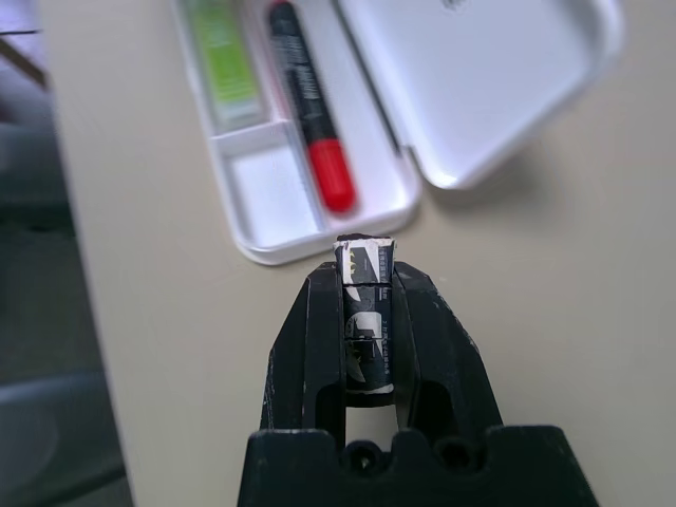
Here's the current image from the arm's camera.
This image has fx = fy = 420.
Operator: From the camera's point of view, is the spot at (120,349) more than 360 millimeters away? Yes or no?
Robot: no
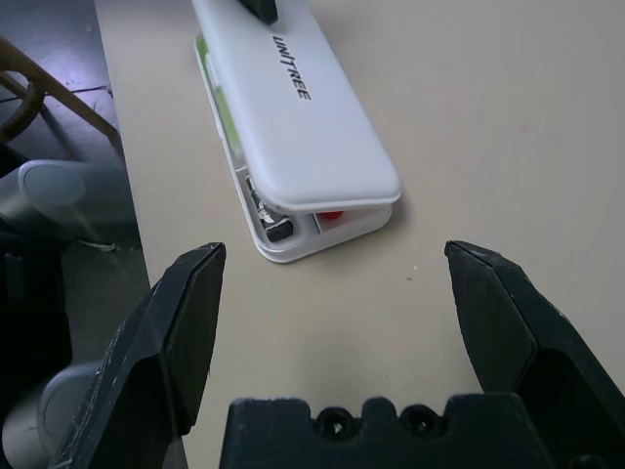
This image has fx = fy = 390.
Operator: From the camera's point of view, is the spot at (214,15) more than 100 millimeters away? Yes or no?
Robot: yes
